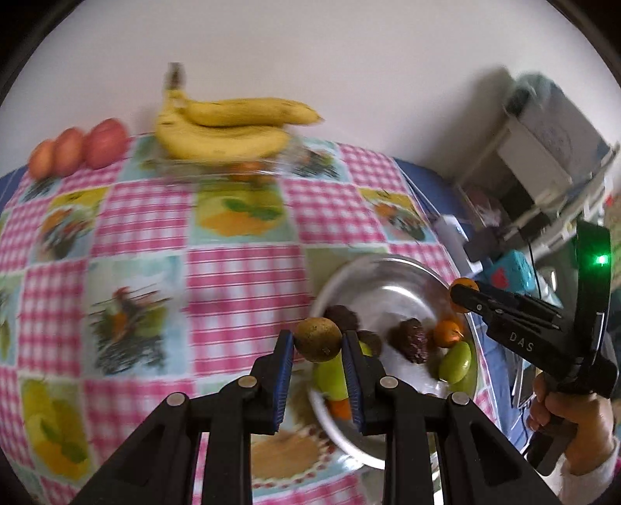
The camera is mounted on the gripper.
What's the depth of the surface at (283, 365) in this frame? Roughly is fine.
about 9 cm
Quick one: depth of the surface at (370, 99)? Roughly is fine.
about 36 cm
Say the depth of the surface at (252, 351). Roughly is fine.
about 19 cm
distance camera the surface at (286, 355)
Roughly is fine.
about 9 cm
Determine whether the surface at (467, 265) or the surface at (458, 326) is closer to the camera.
the surface at (458, 326)
